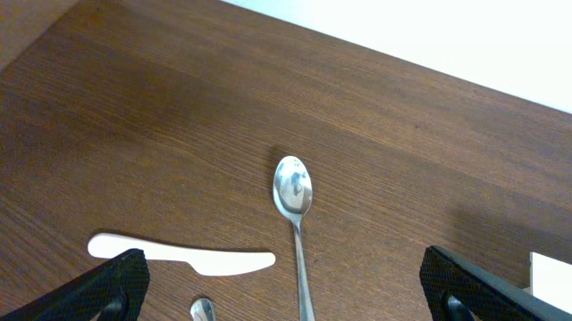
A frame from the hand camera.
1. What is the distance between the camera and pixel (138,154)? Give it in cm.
32.0 cm
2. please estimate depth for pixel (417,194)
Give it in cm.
32.1 cm
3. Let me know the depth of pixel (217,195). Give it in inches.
12.0 in
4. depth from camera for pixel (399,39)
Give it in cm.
38.9 cm
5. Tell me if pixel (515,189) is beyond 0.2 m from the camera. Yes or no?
yes
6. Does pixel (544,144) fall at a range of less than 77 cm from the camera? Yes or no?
yes
